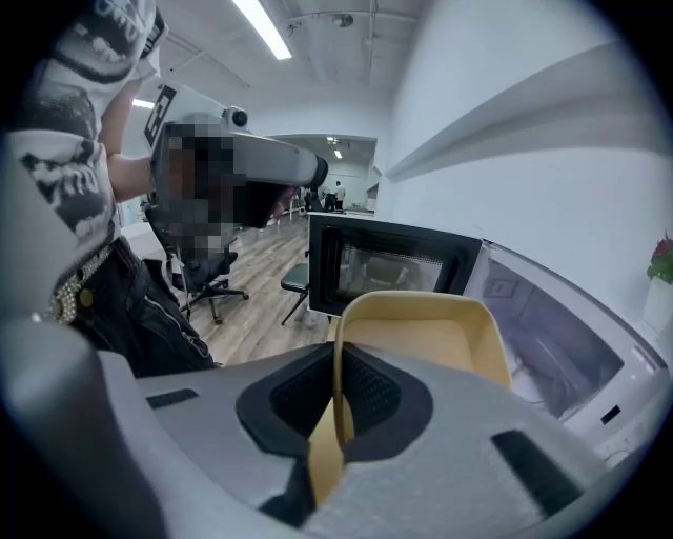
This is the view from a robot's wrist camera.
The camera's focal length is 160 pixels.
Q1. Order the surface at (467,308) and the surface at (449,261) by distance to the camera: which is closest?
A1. surface at (467,308)

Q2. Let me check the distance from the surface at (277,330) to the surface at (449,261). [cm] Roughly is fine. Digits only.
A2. 129

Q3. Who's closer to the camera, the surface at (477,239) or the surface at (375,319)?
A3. surface at (375,319)

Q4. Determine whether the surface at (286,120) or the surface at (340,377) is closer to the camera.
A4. surface at (340,377)

